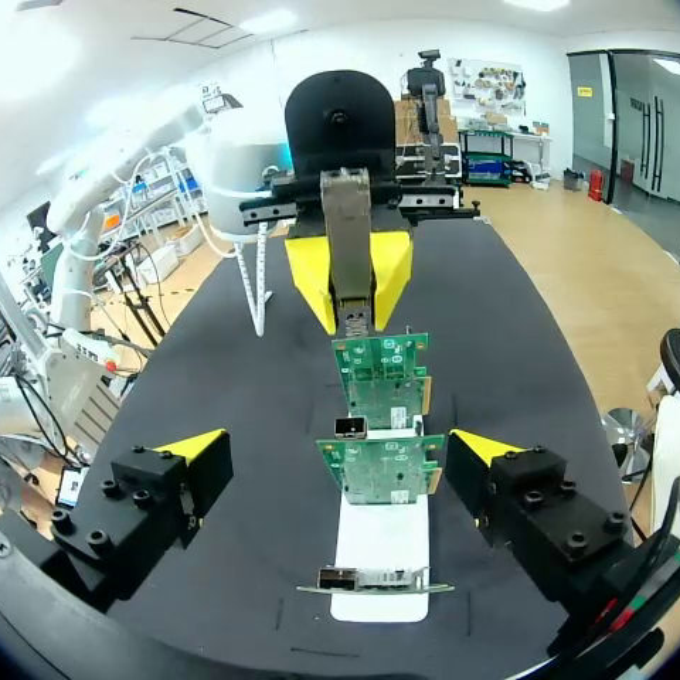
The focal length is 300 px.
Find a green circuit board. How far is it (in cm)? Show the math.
Location: (386, 388)
Edges: (343, 385), (429, 379)
Size in pixels = sqrt((429 - 343)^2 + (385 - 379)^2) = 86 px
Physical size: about 6.6 cm
Distance = focal length * physical size / size in pixels = 300 * 6.6 / 86 = 23.0 cm
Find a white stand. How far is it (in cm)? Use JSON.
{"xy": [378, 537], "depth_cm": 20.9}
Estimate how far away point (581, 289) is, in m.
1.508
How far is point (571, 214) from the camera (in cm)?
235.9
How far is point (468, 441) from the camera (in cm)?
9.2
